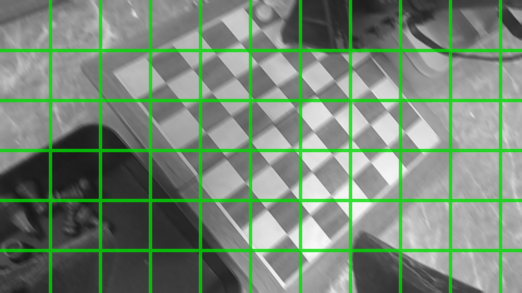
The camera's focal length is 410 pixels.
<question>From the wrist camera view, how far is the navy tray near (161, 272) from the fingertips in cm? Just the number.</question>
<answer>21.6</answer>
